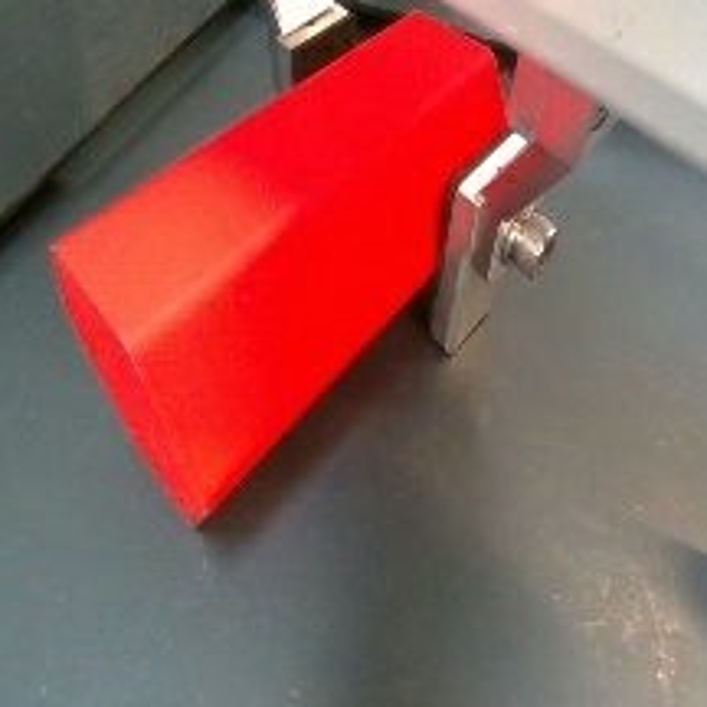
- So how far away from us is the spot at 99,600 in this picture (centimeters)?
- About 10.2 cm.
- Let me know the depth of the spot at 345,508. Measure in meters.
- 0.113 m from the camera.
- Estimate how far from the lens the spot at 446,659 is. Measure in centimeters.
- The spot at 446,659 sits about 9.9 cm away.
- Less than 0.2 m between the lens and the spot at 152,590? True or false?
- True.
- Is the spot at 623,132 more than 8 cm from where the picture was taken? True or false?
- True.
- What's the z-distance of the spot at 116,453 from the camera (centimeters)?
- Close to 11.8 cm.
